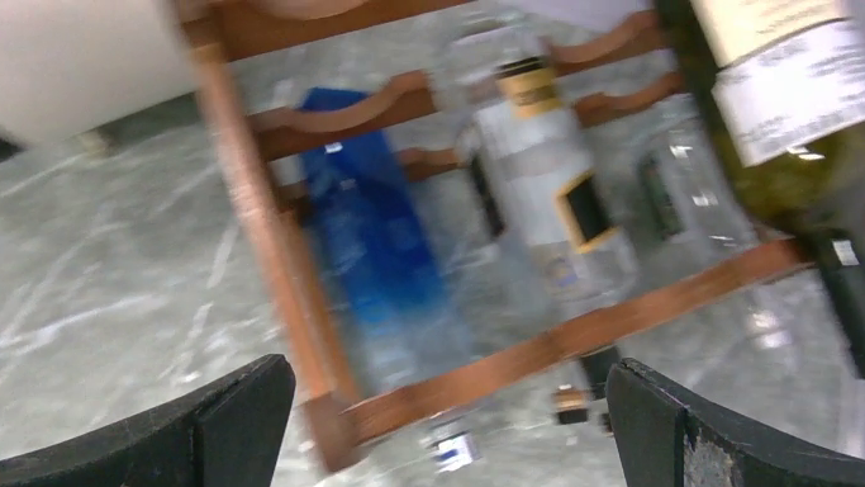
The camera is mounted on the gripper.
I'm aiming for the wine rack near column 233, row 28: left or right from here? left
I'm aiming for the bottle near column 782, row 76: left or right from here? right
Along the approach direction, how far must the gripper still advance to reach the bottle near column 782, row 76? 5.9 in
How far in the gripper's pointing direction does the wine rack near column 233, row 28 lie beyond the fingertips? 7.2 in
